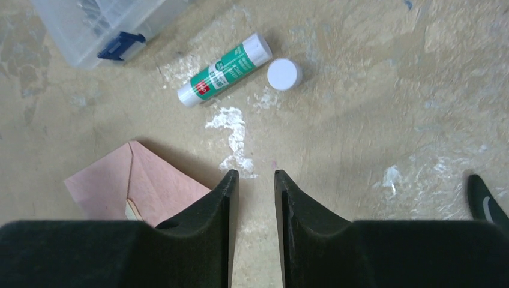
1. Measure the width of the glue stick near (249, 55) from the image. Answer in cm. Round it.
2cm
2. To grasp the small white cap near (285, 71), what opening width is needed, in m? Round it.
0.02m
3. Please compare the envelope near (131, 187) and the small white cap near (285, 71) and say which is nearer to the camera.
the small white cap
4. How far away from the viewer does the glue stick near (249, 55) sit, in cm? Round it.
17cm
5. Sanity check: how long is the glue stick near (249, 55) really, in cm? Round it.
8cm
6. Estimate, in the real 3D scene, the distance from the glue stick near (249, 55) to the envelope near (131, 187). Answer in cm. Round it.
18cm
